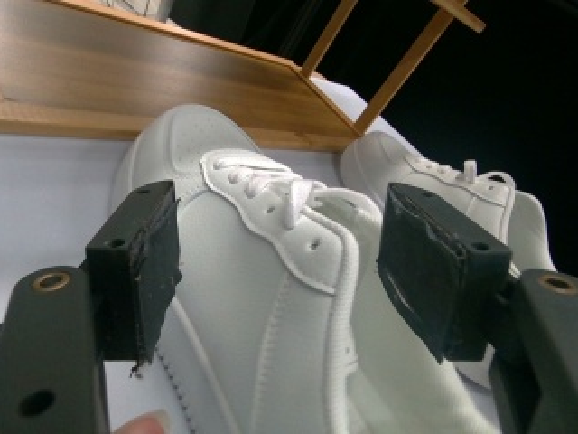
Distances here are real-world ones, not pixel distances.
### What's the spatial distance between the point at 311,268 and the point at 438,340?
4.9 centimetres

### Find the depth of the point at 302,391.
12.2 centimetres

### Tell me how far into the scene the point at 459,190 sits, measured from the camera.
32.9 centimetres

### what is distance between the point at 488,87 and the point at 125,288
135.0 centimetres

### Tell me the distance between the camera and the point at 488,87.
120.6 centimetres

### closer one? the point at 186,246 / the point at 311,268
The point at 311,268

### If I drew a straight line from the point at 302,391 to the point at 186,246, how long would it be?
7.6 centimetres

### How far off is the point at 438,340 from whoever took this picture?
8.8 centimetres

